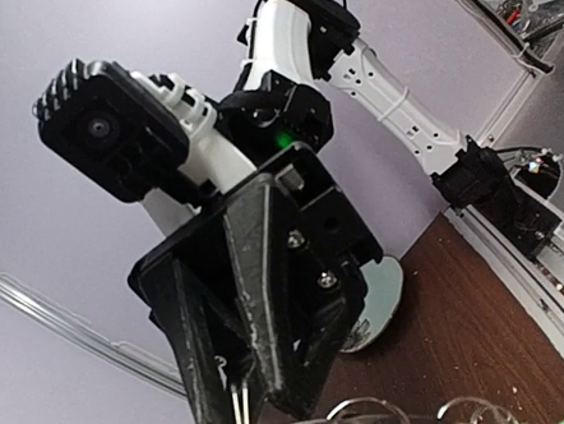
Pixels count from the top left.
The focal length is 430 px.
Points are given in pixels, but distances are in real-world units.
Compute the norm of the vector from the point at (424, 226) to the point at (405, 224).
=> Around 3.9 centimetres.
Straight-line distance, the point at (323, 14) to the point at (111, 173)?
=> Straight line: 38.6 centimetres.
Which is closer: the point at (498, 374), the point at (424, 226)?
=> That would be the point at (498, 374).
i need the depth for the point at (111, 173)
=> It's roughly 15.3 centimetres from the lens.
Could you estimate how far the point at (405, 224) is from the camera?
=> It's roughly 80.6 centimetres from the lens.
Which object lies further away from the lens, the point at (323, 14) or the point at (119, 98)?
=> The point at (323, 14), by depth.
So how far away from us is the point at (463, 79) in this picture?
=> Maybe 70.8 centimetres.
